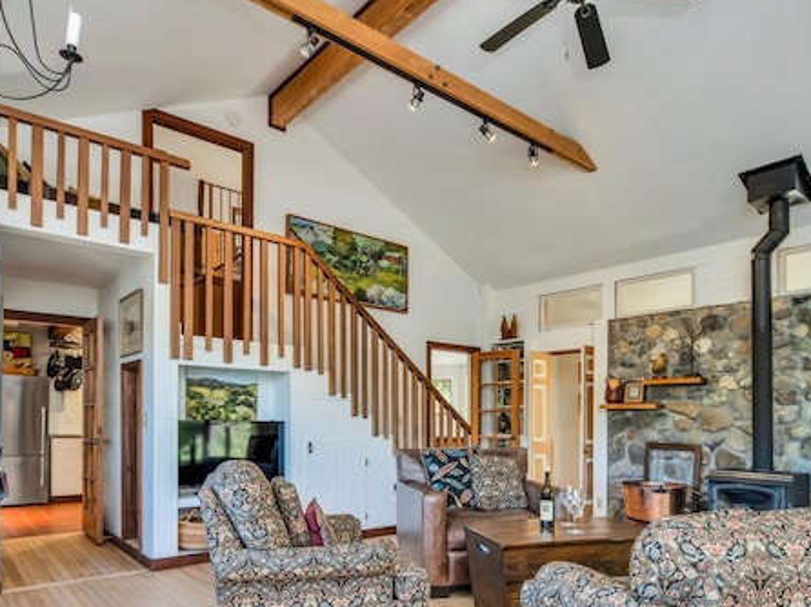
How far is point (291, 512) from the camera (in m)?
3.029
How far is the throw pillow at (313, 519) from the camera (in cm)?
303.9
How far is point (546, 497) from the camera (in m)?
3.652
